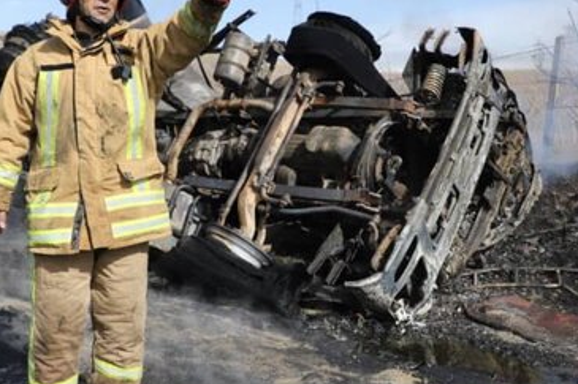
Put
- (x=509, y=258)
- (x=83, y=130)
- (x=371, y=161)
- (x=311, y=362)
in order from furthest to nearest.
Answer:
(x=509, y=258) > (x=371, y=161) > (x=311, y=362) > (x=83, y=130)

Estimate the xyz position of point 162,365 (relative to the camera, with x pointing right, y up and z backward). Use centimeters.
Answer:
(-62, -85, -413)

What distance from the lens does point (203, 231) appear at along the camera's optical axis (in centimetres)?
504

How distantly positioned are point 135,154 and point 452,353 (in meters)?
2.51

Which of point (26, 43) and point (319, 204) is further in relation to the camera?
point (26, 43)

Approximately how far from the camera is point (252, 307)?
5.26 metres

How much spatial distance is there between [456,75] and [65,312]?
3.79 meters

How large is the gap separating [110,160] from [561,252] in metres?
4.50

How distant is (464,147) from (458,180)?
0.74 feet

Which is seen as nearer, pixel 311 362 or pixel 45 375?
pixel 45 375

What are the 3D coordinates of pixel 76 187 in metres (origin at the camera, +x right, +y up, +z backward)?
(-0.75, 0.02, -2.94)

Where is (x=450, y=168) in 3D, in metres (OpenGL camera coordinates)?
(1.04, 0.16, -5.36)

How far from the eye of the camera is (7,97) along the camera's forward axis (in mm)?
2988

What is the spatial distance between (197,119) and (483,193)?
2318 mm

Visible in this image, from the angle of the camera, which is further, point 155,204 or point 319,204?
point 319,204

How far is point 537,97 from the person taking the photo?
1188 centimetres

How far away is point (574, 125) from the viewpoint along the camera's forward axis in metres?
9.29

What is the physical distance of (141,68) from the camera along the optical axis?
120 inches

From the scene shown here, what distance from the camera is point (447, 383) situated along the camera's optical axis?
4222 millimetres

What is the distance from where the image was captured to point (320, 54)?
576 cm

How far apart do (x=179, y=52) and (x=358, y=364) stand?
7.17ft

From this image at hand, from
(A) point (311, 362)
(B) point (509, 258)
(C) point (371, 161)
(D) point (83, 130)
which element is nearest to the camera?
(D) point (83, 130)

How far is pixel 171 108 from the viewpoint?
22.4 ft
